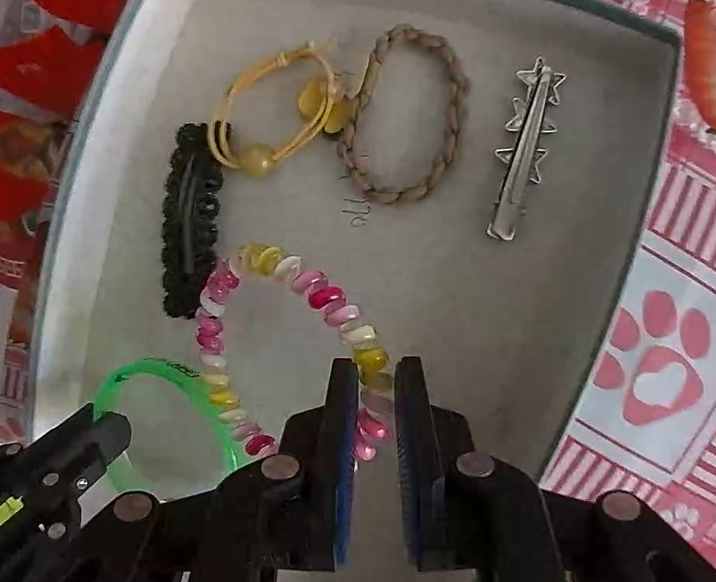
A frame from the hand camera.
Point [124, 120] sits 193 millimetres from the camera.
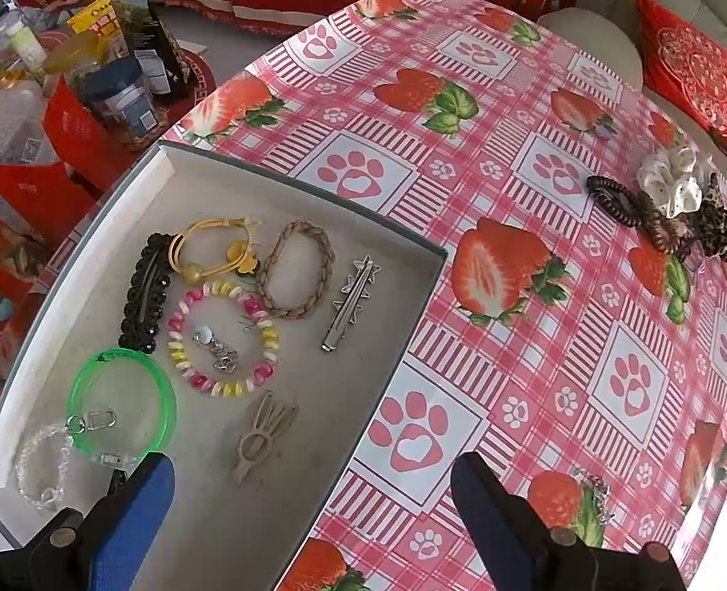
Point [626, 341] sits 241 millimetres from the camera.
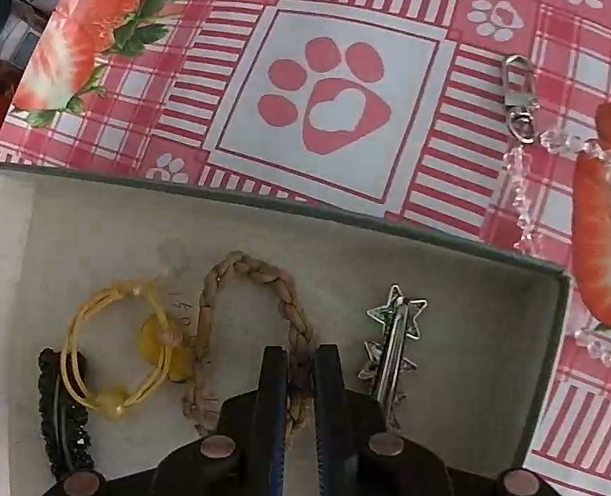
Point [28, 109] sits 168 millimetres from the camera.
